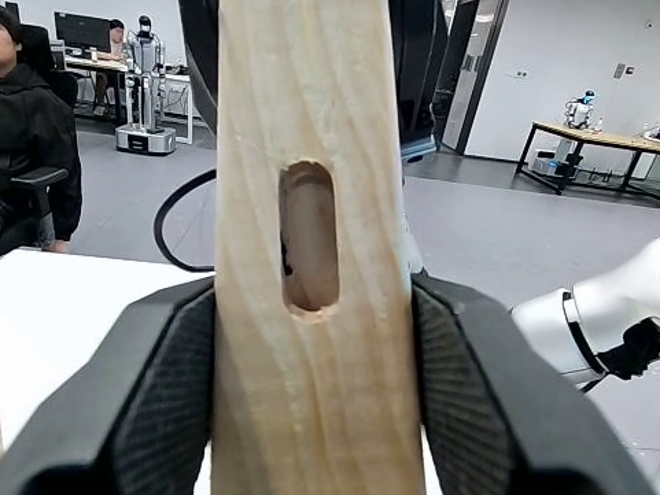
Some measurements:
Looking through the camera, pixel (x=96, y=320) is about 575 millimeters away.
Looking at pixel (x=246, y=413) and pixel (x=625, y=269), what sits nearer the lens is pixel (x=246, y=413).
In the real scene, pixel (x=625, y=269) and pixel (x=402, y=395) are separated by 324 millimeters, point to point.
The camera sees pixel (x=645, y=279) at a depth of 308 millimeters.
